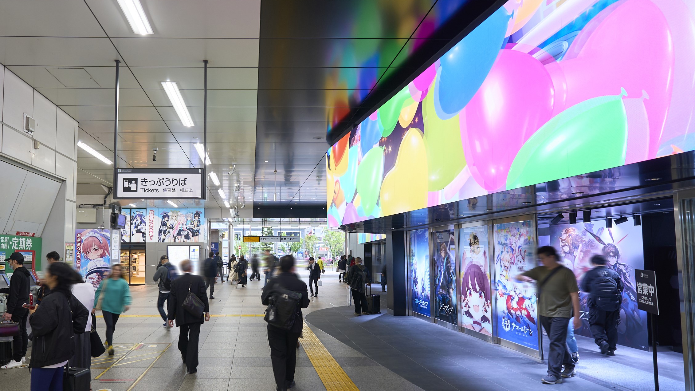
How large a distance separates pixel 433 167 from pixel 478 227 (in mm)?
3057

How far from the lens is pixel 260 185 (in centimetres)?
1603

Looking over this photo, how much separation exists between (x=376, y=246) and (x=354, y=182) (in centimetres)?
486

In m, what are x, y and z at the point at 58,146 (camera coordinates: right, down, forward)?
(-4.97, -0.85, 7.33)

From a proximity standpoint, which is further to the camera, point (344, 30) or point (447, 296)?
point (447, 296)

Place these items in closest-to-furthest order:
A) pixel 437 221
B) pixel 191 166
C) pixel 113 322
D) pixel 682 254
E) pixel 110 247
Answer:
pixel 682 254
pixel 113 322
pixel 437 221
pixel 191 166
pixel 110 247

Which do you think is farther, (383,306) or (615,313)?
(383,306)

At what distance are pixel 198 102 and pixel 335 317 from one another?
6.14m

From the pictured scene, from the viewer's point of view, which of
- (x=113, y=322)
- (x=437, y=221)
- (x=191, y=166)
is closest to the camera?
(x=113, y=322)

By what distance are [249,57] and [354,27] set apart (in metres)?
1.48

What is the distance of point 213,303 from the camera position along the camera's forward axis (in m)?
13.4

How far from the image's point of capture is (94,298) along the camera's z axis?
12.3 feet

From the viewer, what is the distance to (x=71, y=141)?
25.7ft

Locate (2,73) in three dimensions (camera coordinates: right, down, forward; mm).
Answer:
(-4743, -1704, 5773)

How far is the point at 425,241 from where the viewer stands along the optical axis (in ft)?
34.9

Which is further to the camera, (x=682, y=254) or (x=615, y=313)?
(x=615, y=313)

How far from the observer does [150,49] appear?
5655 millimetres

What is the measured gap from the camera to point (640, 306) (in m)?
5.10

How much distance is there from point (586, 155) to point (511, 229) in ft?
13.7

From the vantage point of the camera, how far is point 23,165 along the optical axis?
6.16 meters

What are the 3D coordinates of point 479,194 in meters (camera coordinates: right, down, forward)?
(1.31, 0.00, 5.21)

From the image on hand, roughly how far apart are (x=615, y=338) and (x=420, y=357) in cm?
308

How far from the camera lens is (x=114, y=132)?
7287 mm
